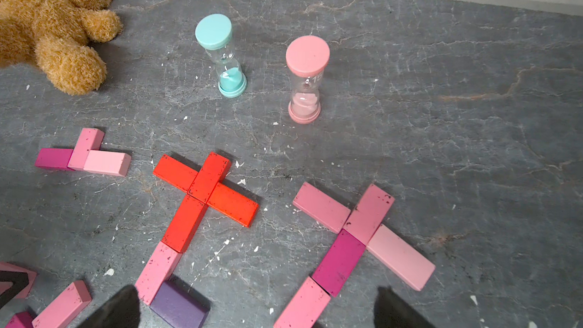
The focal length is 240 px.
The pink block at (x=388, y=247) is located 206 millimeters from the end effector's fingertips.
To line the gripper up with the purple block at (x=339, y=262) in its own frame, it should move 83 millimeters to the right and 113 millimeters down.
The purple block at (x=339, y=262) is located 183 millimeters from the end effector's fingertips.
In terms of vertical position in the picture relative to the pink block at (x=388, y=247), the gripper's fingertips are further down.
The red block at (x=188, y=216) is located 214 millimeters from the end effector's fingertips.
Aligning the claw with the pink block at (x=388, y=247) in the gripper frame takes 133 millimeters to the right and 97 millimeters down.
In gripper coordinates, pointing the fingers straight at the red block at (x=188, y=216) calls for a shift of 89 millimeters to the left and 98 millimeters down.
